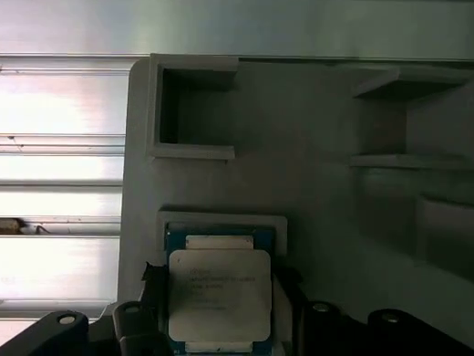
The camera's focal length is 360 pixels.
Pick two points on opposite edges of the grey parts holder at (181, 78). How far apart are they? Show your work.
Actual size ≈ 3.8 cm
Opposite edges: (190, 158), (194, 55)
Size in pixels = sqrt((194 - 190)^2 + (158 - 55)^2) = 103 px
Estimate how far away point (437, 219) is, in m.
0.162
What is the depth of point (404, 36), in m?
0.181
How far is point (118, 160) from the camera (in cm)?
17.7
